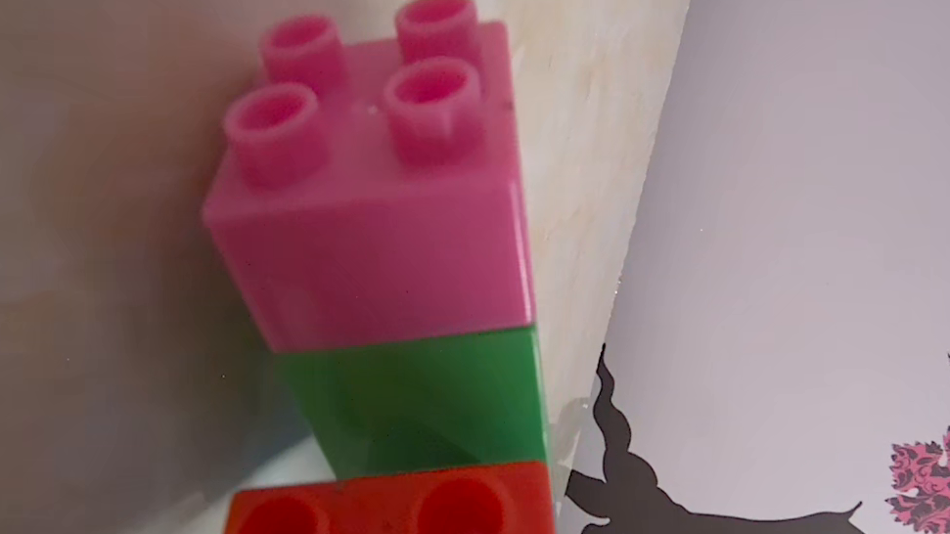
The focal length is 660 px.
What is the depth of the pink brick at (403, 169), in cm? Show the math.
True size ≈ 3.3 cm
Edge pixels: (212, 188), (517, 158)
Size in the image = √((517 - 212)² + (188 - 158)²) = 306 px
Depth = focal length · true size / size in the image = 660 · 3.3 / 306 = 7.1 cm
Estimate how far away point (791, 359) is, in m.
0.540
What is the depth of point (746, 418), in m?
0.561
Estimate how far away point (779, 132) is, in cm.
51.3
